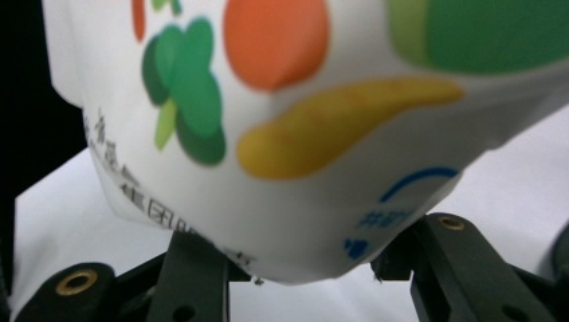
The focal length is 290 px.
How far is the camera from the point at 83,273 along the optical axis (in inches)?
2.42

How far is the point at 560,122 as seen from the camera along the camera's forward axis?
17.2 centimetres

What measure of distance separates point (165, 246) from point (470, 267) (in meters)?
0.20

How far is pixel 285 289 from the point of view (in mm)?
161

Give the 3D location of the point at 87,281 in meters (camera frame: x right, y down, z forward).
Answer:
(-0.040, 0.025, 0.060)

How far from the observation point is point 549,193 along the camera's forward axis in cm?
14.7

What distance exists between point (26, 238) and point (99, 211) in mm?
85

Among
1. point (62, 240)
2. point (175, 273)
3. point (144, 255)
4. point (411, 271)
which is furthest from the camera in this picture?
point (62, 240)

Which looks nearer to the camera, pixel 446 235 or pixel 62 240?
pixel 446 235

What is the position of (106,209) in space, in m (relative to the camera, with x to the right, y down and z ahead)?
(-0.163, 0.046, 0.267)

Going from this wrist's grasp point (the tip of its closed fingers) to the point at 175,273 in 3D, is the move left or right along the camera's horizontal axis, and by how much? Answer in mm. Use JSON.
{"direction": "left", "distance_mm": 31}

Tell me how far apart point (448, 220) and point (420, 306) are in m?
0.02

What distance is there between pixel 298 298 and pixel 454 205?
0.10 m

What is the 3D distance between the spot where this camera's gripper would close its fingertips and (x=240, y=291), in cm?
9.6

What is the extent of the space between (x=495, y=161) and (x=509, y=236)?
4.8 cm

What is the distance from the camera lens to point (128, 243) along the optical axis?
0.23 metres

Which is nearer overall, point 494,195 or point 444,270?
point 444,270

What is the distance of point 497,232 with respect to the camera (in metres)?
0.14

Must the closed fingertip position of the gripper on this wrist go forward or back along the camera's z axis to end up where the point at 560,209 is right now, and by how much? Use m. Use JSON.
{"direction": "forward", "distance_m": 0.029}

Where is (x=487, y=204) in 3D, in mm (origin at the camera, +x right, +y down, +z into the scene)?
(109, 23, 154)

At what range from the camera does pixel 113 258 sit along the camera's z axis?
0.22m

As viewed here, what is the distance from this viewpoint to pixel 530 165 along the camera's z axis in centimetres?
16.0

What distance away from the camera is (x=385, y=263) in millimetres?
80

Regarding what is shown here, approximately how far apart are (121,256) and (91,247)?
0.132 feet

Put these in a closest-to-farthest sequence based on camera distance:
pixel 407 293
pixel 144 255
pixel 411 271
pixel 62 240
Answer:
pixel 411 271 → pixel 407 293 → pixel 144 255 → pixel 62 240

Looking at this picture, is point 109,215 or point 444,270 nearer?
point 444,270

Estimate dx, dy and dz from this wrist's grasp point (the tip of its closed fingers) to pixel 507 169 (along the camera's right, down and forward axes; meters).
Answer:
(0.118, -0.001, 0.051)
